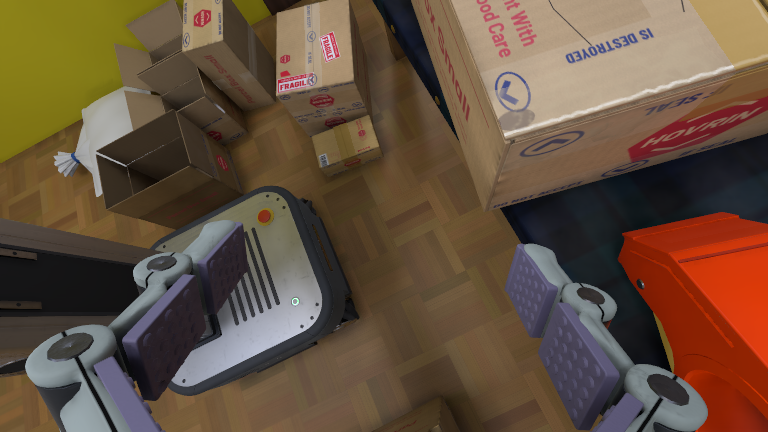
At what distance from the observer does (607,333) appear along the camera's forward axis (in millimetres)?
95

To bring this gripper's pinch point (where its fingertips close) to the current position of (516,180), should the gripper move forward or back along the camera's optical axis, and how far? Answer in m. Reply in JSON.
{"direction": "forward", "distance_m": 0.074}

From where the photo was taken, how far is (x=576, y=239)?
252 mm

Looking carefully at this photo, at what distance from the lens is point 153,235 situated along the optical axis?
1.22 meters

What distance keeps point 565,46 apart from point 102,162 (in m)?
1.27

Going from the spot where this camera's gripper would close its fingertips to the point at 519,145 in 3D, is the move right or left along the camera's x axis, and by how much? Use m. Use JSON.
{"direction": "right", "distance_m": 0.067}

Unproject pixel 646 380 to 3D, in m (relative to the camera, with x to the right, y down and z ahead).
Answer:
(0.060, 0.038, 0.079)

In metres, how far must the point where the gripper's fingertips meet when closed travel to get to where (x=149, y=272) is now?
0.08

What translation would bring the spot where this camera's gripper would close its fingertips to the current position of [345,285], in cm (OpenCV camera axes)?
(-10.4, 17.6, 80.9)

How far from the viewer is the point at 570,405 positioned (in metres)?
0.09

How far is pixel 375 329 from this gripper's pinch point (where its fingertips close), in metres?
0.91

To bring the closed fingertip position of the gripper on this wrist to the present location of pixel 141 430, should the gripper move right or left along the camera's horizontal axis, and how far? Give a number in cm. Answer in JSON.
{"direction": "left", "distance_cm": 4.2}

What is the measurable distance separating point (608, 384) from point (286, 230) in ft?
2.71

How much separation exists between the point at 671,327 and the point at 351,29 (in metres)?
1.04

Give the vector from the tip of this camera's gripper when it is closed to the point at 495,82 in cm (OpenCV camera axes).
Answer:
(5.6, -8.0, 2.6)

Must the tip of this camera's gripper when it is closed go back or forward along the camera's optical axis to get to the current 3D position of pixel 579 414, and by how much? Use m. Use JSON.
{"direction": "back", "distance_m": 0.049}

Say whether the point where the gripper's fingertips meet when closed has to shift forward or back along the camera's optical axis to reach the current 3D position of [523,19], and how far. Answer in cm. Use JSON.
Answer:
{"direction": "forward", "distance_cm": 3.2}

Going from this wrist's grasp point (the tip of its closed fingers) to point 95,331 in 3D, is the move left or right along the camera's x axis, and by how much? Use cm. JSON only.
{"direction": "left", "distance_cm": 6.5}

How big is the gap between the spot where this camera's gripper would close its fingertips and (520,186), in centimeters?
13.2

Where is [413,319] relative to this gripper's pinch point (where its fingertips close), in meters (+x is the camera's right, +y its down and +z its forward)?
(0.086, 0.279, 0.839)
